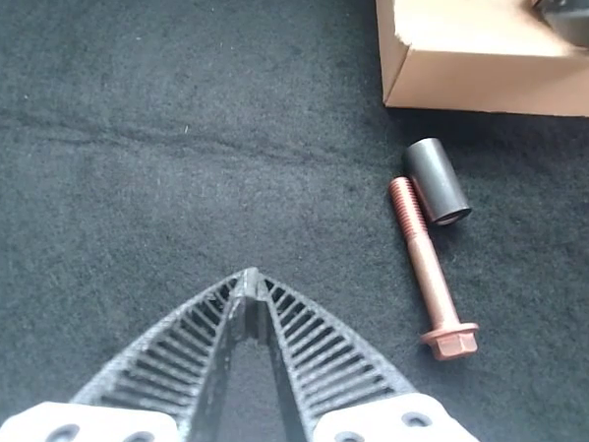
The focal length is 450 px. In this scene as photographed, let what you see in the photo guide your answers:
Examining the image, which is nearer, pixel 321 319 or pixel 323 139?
pixel 321 319

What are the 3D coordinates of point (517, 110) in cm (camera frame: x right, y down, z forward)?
(12.2, -6.0, 24.6)

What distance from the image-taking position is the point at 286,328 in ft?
0.342

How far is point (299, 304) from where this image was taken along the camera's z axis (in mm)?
113

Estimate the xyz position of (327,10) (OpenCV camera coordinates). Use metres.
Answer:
(0.020, -0.127, 0.267)

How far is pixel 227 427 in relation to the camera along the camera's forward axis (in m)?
0.177

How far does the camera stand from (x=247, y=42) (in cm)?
25.3

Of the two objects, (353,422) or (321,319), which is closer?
(353,422)

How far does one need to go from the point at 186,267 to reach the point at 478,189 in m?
0.146

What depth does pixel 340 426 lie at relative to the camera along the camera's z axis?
0.075 m

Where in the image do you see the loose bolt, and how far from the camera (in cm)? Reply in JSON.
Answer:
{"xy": [433, 269], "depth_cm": 19.3}

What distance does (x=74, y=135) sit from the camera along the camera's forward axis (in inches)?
8.86

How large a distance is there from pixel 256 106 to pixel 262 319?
0.145m

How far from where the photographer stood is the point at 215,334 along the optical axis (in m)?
0.104

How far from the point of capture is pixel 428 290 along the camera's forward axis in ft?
0.627

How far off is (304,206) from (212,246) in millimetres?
47

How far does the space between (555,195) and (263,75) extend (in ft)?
0.535

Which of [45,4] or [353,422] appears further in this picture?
[45,4]
